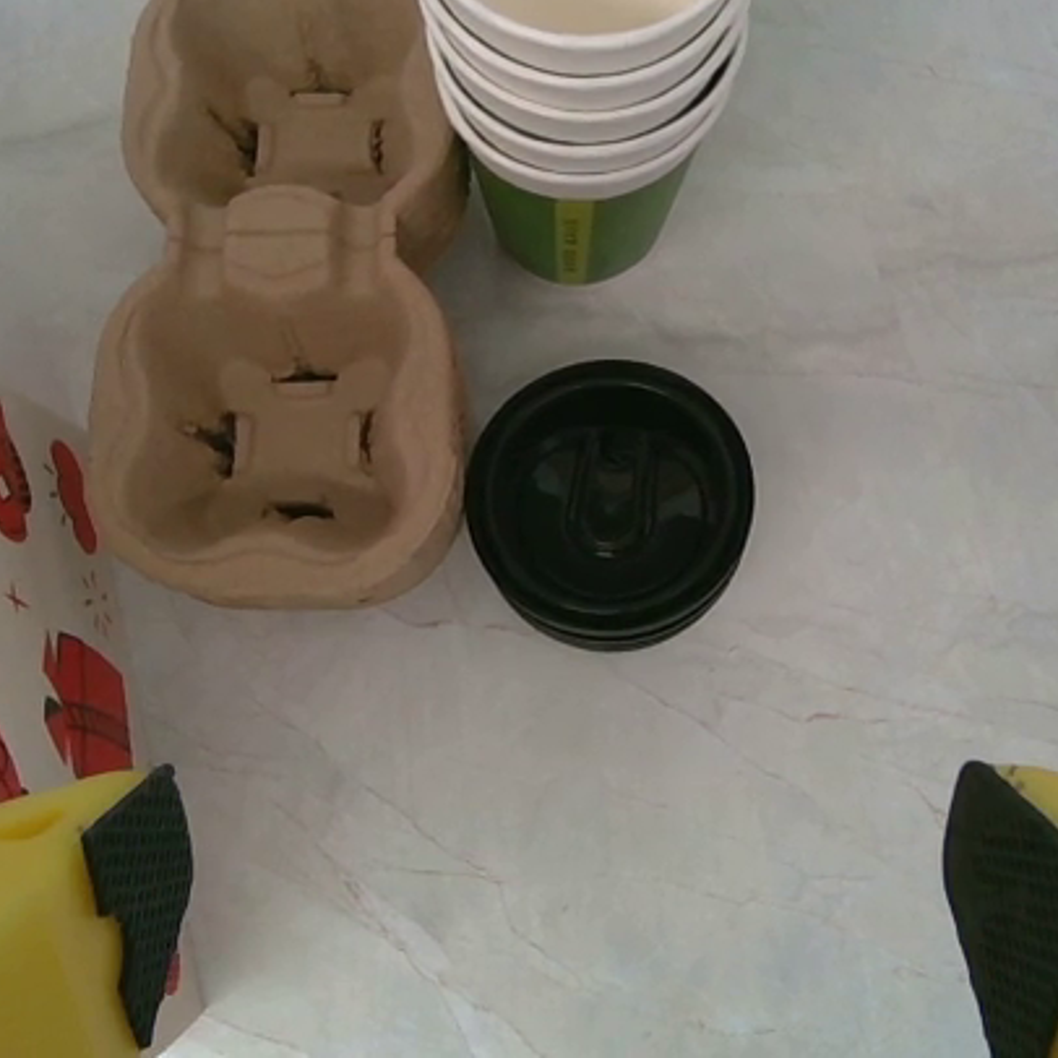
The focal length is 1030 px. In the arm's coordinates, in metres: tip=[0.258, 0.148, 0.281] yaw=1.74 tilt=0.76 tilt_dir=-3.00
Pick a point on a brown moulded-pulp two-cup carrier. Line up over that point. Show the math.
Brown moulded-pulp two-cup carrier: at (285, 319)
Spot straight below the gripper: (548, 775)
Gap right in the image ≈ -0.079 m
Gap up in the image ≈ 0.135 m
Image right, in the arm's axes = (cos(yaw), sin(yaw)) = (cos(1.74), sin(1.74)) = (-0.168, 0.986)
Image up, in the arm's axes = (-sin(yaw), cos(yaw)) = (-0.986, -0.168)
Move = gap right × image right + gap up × image up = -0.079 × (-0.168, 0.986) + 0.135 × (-0.986, -0.168) = (-0.120, -0.101) m
Goal = tip + move = (0.258, 0.148) + (-0.120, -0.101) = (0.138, 0.047) m
Distance to move = √((-0.120)² + (-0.101)²) = 0.157 m
Lined up to begin with (within 0.02 m)? 0.157 ≥ 0.02, so no
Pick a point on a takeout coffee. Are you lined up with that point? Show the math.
Takeout coffee: at (585, 233)
Spot straight below the gripper: (548, 775)
Gap right in the image ≈ 0.014 m
Gap up in the image ≈ 0.168 m
Image right, in the arm's axes = (cos(yaw), sin(yaw)) = (cos(1.74), sin(1.74)) = (-0.168, 0.986)
Image up, in the arm's axes = (-sin(yaw), cos(yaw)) = (-0.986, -0.168)
Move = gap right × image right + gap up × image up = 0.014 × (-0.168, 0.986) + 0.168 × (-0.986, -0.168) = (-0.168, -0.014) m
Goal = tip + move = (0.258, 0.148) + (-0.168, -0.014) = (0.090, 0.134) m
Distance to move = √((-0.168)² + (-0.014)²) = 0.169 m
Lined up (within 0.02 m)? 0.169 ≥ 0.02, so no
